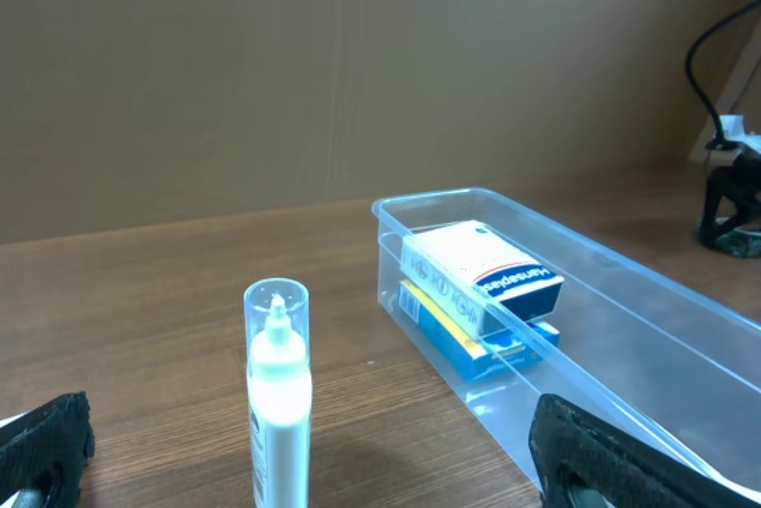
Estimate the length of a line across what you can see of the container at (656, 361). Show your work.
True size ≈ 16.2 cm
Edges: (513, 457), (615, 253)
Apparent size = √((615 - 513)² + (457 - 253)²) = 228 px
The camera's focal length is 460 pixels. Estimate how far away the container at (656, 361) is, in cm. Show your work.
Depth = focal length × true size / apparent size = 460 × 16.2 / 228 = 32.7 cm
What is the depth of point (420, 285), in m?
0.37
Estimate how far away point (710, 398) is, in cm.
28.5
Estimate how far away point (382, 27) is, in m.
0.58
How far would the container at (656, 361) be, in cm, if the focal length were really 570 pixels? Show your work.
Depth = focal length × true size / apparent size = 570 × 16.2 / 228 = 40.5 cm
